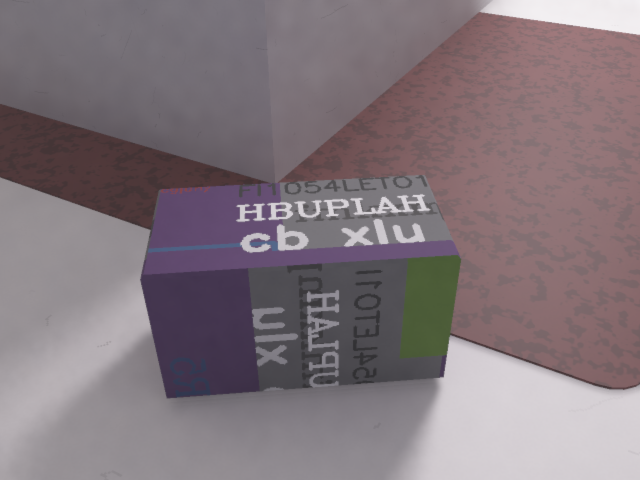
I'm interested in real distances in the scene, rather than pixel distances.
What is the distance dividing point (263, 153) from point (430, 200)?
107mm

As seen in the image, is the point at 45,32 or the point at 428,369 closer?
the point at 428,369

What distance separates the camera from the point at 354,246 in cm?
16.7

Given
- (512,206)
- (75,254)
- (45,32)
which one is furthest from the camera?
(45,32)

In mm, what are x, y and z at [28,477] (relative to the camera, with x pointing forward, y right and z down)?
(165, -74, 60)

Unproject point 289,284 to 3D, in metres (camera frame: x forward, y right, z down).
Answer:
(0.163, -0.008, 0.011)

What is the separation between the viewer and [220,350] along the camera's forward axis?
174mm

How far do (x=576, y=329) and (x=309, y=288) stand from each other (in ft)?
0.31

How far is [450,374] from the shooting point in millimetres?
192

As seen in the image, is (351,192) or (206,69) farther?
(206,69)

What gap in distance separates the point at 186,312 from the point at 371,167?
5.73 inches

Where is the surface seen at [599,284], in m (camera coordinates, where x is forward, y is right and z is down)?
(0.223, 0.096, 0.015)

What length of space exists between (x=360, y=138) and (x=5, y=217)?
0.16 m

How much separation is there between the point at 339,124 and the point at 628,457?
20.0 cm

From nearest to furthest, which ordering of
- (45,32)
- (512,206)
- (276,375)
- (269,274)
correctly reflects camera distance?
(269,274), (276,375), (512,206), (45,32)

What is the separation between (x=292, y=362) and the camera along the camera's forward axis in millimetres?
179

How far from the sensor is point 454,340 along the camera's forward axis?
8.00 inches

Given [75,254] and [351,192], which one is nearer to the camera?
[351,192]

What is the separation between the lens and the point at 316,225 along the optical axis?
17.4 cm

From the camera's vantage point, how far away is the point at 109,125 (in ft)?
1.03

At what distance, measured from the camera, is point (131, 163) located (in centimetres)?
29.5

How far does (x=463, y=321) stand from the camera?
20.9 centimetres

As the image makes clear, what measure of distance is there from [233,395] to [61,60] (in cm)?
20.0
